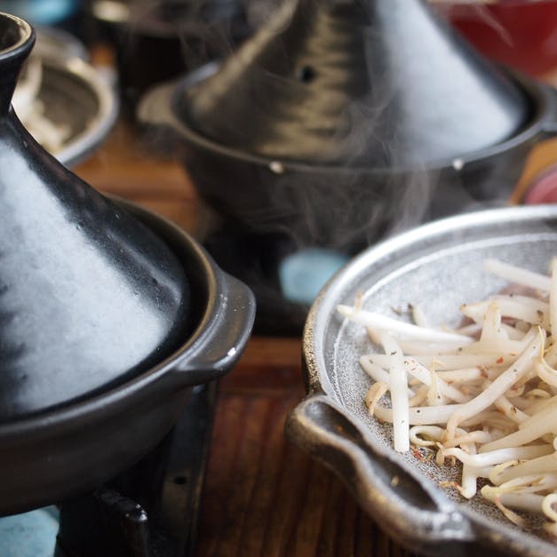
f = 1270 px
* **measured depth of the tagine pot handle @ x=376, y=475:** 0.437 m
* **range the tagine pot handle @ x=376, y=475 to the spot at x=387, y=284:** 0.177 m
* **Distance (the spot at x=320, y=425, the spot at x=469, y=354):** 0.141 m
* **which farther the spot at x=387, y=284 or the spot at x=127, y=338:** the spot at x=387, y=284
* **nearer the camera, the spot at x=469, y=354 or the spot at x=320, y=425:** the spot at x=320, y=425
